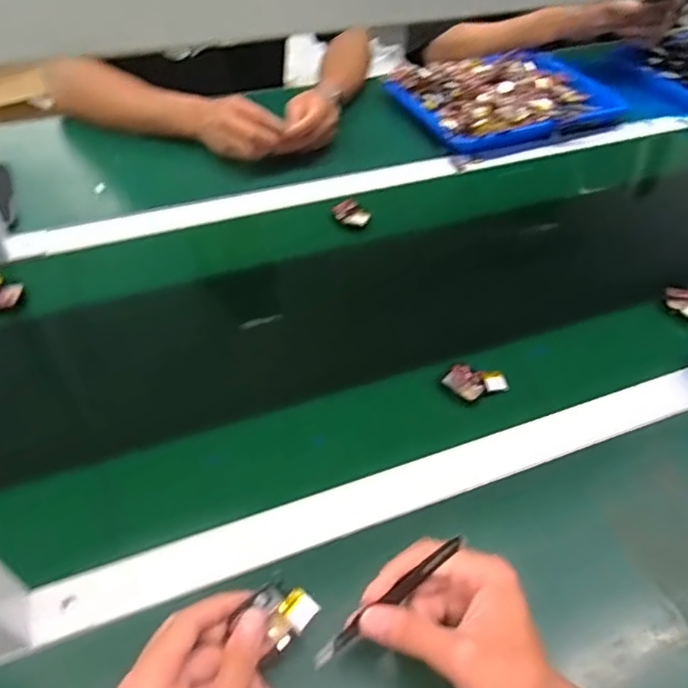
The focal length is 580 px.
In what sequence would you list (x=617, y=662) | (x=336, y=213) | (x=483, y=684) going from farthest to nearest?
(x=336, y=213), (x=617, y=662), (x=483, y=684)

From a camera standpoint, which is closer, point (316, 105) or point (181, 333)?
point (316, 105)

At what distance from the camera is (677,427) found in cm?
53.6

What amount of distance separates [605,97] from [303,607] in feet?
3.047

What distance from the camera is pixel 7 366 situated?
76.4 centimetres

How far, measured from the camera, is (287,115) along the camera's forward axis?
2.643 ft

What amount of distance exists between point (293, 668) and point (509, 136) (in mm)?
754

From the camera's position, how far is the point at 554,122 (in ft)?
2.880

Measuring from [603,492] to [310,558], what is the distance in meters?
0.247

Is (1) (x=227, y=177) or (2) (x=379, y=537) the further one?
(1) (x=227, y=177)

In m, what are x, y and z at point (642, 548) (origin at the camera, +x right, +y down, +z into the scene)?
(0.238, 0.163, 0.463)

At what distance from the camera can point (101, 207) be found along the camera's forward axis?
92.3 cm

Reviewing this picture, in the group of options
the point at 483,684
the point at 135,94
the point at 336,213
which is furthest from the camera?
the point at 135,94

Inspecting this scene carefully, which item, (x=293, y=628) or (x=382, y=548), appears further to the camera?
(x=382, y=548)

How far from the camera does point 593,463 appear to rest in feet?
1.608

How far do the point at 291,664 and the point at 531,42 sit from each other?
119.6 cm

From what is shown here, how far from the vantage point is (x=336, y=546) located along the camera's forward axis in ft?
1.470

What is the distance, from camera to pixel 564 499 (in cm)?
47.9

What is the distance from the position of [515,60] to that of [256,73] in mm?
468

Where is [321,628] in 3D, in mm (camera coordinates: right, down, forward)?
(-16, 207, 415)

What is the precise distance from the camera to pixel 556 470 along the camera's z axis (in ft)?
1.607

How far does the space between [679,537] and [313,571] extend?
0.974 feet

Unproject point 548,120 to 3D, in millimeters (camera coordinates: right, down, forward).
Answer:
(309, -337, 885)
